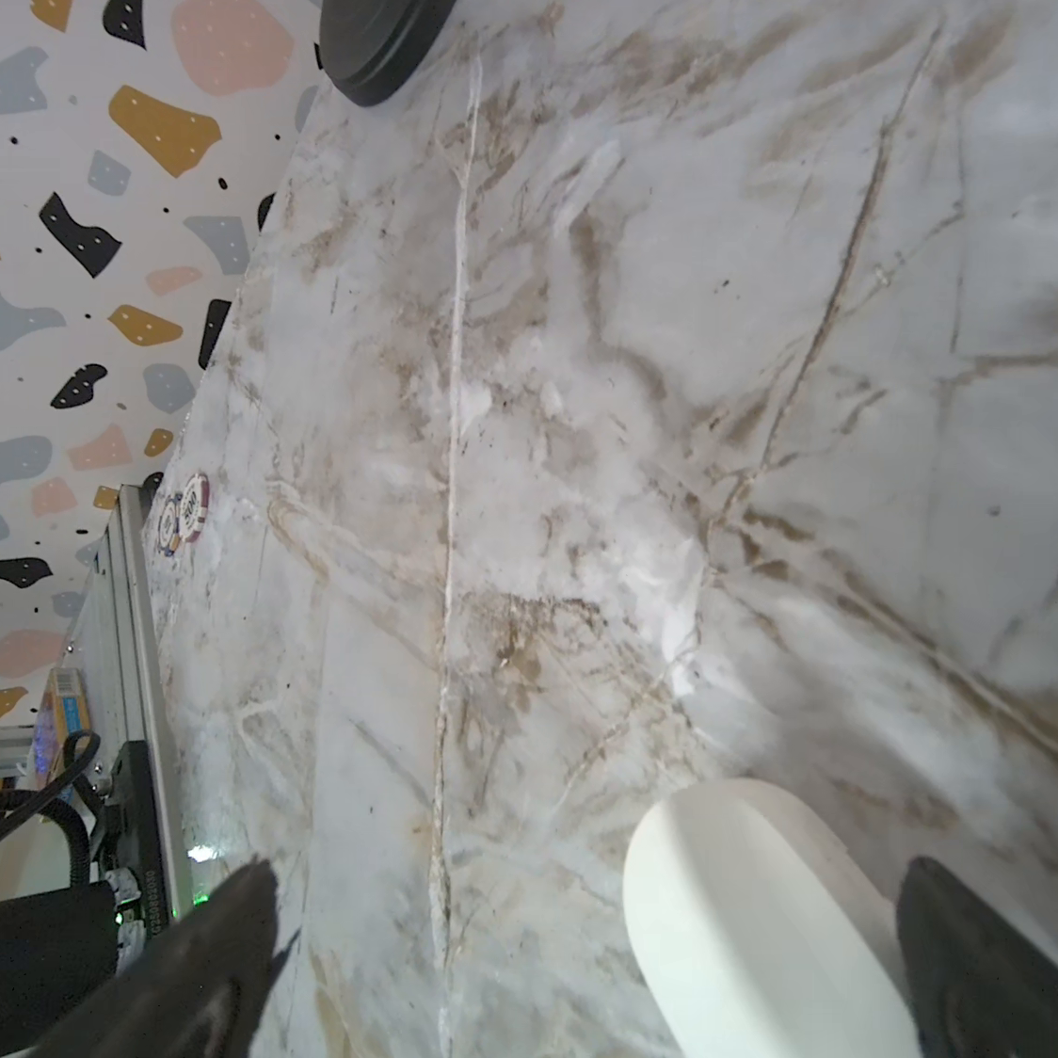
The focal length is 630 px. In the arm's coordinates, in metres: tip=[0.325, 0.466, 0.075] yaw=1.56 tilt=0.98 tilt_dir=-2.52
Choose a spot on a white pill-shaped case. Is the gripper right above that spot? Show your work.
White pill-shaped case: pixel (752, 955)
Going straight down, the gripper lands at: (682, 870)
Offset right in the picture ≈ 0.013 m
Offset up in the picture ≈ -0.010 m
Picture right, in the arm's axes = (cos(yaw), sin(yaw)) = (cos(1.56), sin(1.56)) = (0.011, 1.000)
Picture up, in the arm's axes = (-sin(yaw), cos(yaw)) = (-1.000, 0.011)
Move = offset right · picture right + offset up · picture up = 0.013 · (0.011, 1.000) + (-0.010) · (-1.000, 0.011) = (0.010, 0.013) m
Target = tip + move = (0.325, 0.466) + (0.010, 0.013) = (0.335, 0.479) m
Distance to move = √(0.010² + 0.013²) = 0.016 m
Lined up (within 0.02 m)? 0.016 < 0.02, so yes
